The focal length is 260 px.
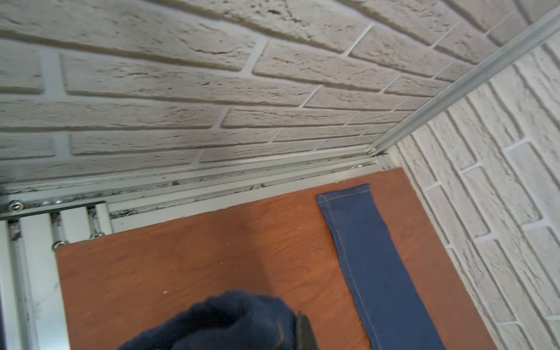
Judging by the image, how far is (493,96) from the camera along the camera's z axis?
1.713 feet

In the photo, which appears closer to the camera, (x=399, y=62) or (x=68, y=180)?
(x=68, y=180)

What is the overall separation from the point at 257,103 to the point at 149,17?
15.3cm

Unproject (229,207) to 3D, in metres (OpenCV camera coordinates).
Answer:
(-0.071, 0.044, 0.366)

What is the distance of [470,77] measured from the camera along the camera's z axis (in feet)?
1.71

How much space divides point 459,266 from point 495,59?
1.454 ft

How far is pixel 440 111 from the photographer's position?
0.59 meters

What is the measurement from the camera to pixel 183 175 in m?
0.40

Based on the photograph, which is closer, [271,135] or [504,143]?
[271,135]

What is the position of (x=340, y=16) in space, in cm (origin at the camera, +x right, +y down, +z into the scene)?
(5.9, -14.1, 24.5)

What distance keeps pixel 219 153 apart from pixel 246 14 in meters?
0.22

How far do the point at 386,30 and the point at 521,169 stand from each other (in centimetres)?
45.4

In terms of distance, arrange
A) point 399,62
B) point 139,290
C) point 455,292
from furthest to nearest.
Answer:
point 455,292, point 399,62, point 139,290

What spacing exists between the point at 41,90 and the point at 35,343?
7.99 inches

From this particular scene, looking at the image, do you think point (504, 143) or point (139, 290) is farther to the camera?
point (504, 143)

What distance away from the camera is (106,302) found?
25.3 cm

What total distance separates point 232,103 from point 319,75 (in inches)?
4.39

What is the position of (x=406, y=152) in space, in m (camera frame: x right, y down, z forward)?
(0.344, -0.056, 0.678)

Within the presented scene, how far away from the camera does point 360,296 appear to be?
0.41m

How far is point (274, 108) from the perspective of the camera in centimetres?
34.8

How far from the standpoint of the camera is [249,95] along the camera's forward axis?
0.990 ft

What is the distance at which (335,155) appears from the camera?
2.090 feet

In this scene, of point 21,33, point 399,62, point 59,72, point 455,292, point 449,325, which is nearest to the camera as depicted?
point 21,33
